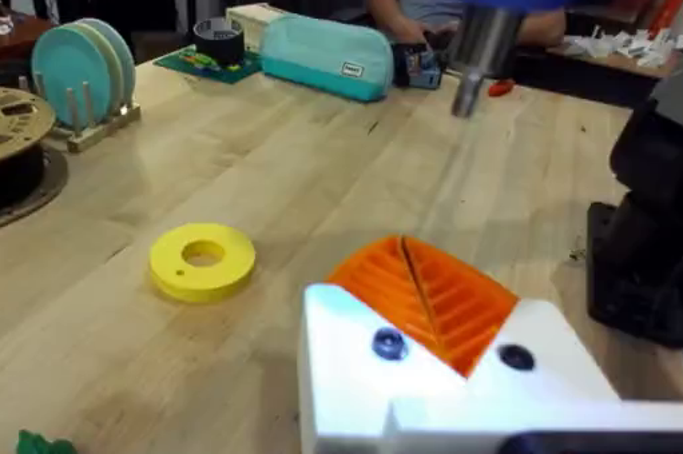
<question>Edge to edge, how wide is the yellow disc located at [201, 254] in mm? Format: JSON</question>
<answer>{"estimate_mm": 86}</answer>
